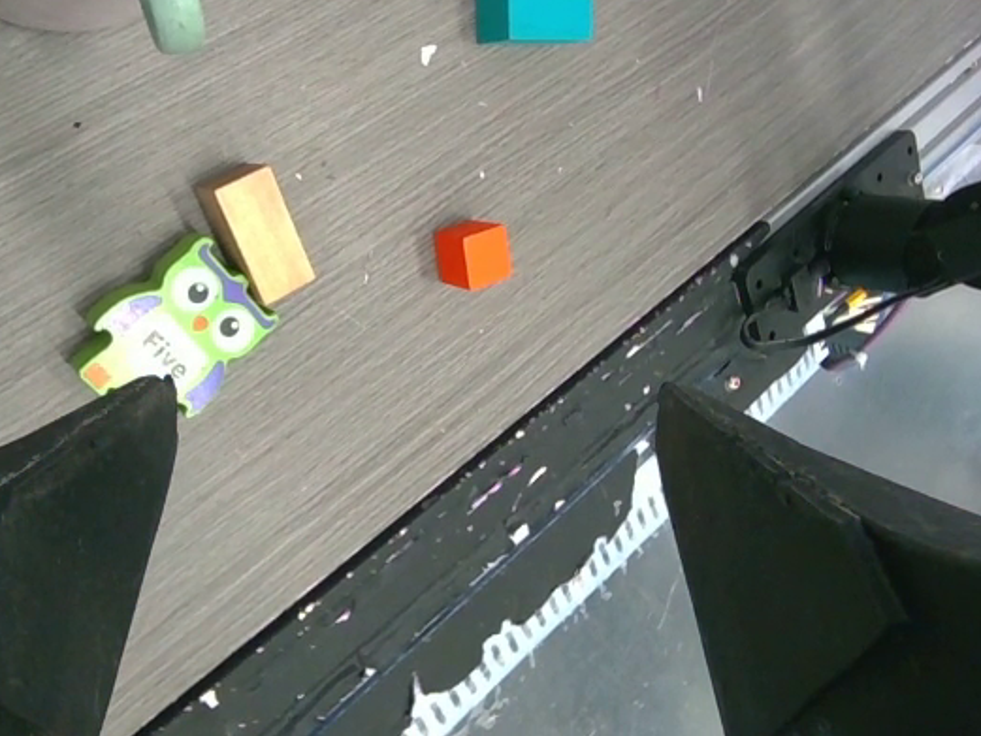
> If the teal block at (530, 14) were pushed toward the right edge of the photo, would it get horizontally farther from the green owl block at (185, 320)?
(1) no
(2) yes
(2) yes
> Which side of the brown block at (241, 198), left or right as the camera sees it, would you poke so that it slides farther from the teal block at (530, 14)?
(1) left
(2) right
(2) right
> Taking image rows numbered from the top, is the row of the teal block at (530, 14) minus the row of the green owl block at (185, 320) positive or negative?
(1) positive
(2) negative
(2) negative
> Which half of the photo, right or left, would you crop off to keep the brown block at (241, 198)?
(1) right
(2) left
(1) right
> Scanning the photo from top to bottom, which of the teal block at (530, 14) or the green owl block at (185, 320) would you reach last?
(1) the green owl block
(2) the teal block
(1) the green owl block
